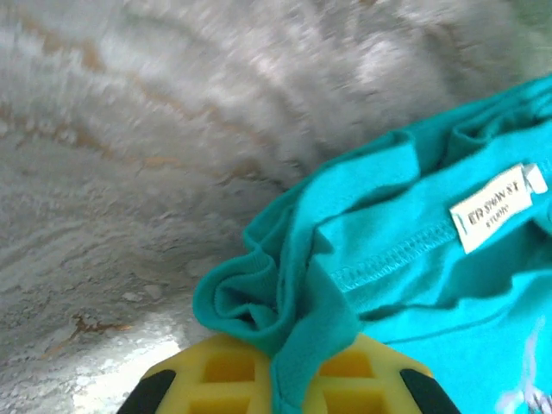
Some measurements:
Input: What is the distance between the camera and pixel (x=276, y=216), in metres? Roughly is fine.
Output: 0.10 metres
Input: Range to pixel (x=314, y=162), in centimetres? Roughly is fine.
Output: 12 centimetres
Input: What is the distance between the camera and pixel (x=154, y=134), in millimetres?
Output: 91 millimetres
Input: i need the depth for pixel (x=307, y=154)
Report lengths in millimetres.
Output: 120 millimetres
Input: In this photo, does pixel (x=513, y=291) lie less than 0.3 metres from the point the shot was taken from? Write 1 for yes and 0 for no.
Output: 1
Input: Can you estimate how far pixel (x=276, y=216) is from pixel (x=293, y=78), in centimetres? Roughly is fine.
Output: 5 centimetres
